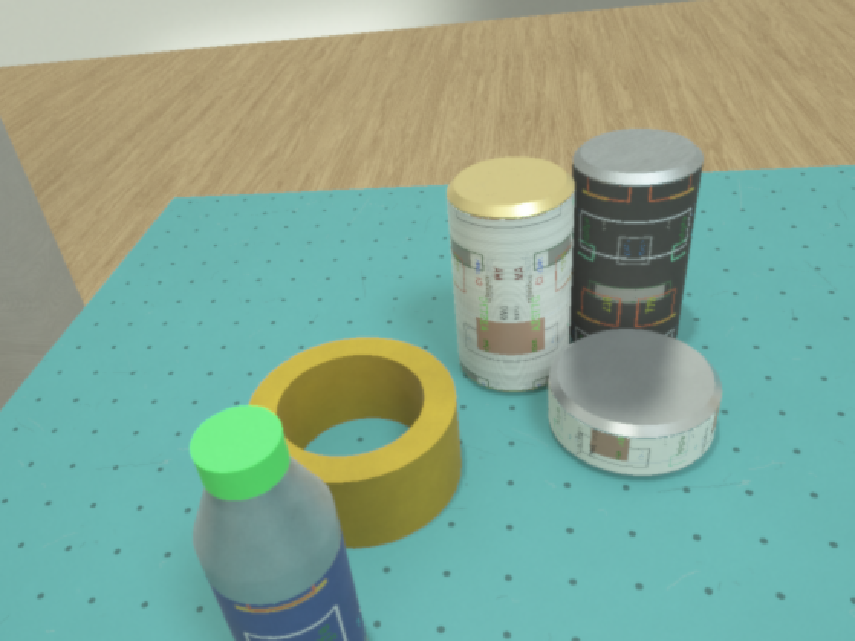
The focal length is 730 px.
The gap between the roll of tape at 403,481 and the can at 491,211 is 34 millimeters.
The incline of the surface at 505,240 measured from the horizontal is 90 degrees.
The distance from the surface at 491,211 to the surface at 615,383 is 109 millimeters.
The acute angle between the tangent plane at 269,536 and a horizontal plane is 65 degrees.
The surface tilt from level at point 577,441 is 90 degrees.
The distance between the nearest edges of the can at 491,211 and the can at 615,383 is 6 millimeters.
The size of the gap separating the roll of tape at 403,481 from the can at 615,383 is 51 millimeters.
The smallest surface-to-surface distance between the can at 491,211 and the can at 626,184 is 6 millimeters.
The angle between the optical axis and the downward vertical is 54 degrees.
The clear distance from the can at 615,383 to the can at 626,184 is 6 millimeters.
